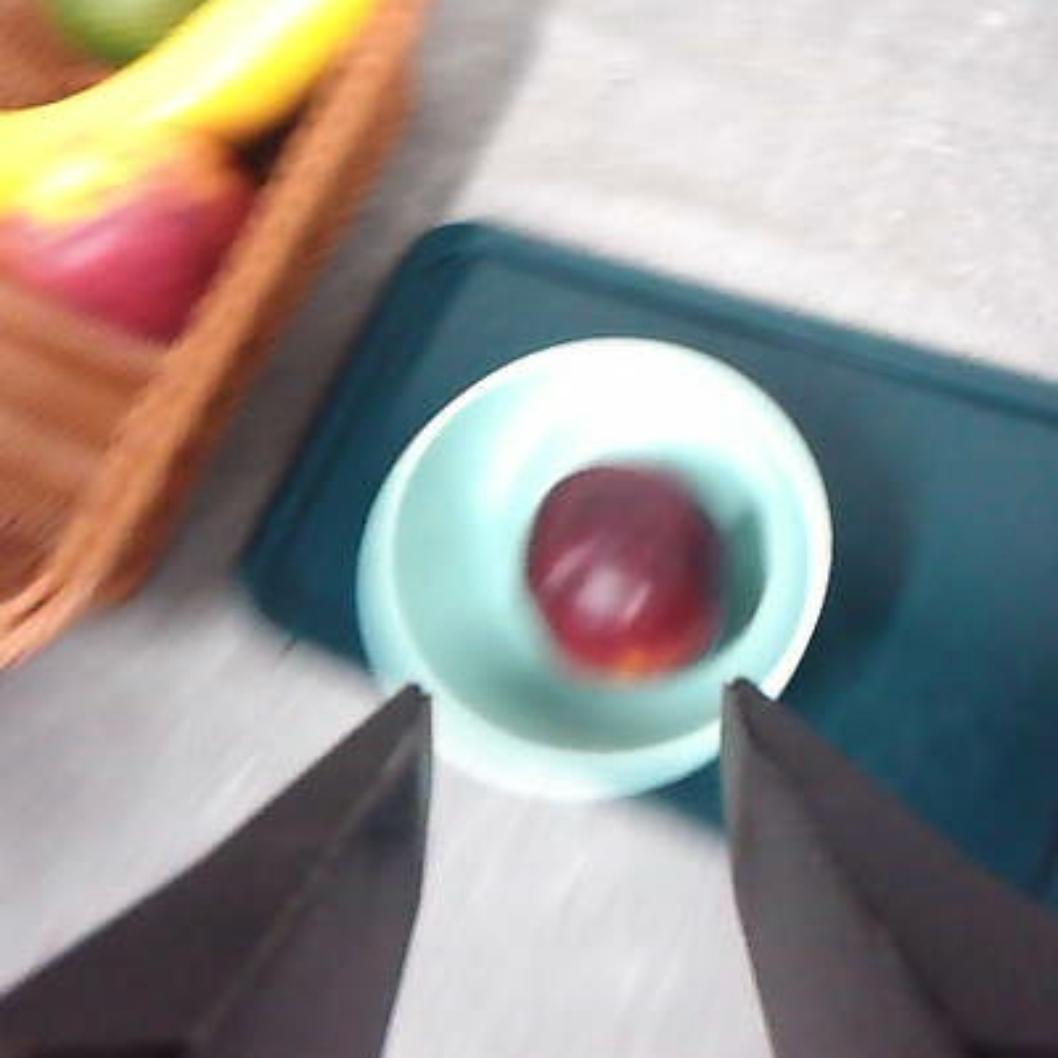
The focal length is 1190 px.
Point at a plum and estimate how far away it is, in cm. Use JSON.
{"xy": [622, 572], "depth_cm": 30.5}
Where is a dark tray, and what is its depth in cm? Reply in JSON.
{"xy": [1030, 572], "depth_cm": 33.8}
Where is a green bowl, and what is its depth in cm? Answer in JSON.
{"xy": [472, 707], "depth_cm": 31.3}
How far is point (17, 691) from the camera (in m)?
0.395
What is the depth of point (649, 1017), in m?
0.319
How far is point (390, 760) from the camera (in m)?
0.103
